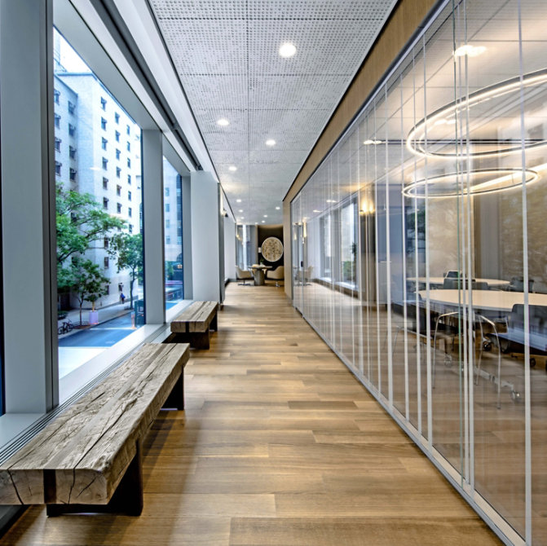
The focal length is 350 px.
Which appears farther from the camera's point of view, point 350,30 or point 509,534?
point 350,30

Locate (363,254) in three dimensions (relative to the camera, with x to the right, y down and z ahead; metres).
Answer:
(0.87, -0.18, 3.39)

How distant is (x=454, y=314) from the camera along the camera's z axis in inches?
72.2

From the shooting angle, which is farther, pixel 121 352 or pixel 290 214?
pixel 290 214

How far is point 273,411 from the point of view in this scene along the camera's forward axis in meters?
2.79

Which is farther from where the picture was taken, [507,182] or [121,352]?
[121,352]

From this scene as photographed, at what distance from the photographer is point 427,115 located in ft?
6.75

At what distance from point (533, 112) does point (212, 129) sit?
4458mm

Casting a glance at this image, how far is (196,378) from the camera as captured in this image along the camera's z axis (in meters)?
3.60

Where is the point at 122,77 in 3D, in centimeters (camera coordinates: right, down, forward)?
(-140, -183, 325)

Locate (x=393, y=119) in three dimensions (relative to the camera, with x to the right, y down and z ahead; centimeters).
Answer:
(88, -113, 257)

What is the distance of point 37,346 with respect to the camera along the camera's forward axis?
1868mm

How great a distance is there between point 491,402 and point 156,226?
156 inches

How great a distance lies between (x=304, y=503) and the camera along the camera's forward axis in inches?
68.3

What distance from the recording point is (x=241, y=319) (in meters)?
7.09

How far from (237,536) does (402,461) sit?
42.4 inches

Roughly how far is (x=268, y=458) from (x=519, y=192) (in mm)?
1908

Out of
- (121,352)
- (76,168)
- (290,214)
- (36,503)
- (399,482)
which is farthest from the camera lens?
(290,214)

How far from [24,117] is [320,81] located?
280cm

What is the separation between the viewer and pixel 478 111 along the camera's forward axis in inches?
62.7

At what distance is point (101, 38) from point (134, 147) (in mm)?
1612

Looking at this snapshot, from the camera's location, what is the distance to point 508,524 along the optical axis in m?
1.44

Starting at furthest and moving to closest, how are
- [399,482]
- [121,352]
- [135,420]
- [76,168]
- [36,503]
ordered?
[121,352], [76,168], [399,482], [135,420], [36,503]
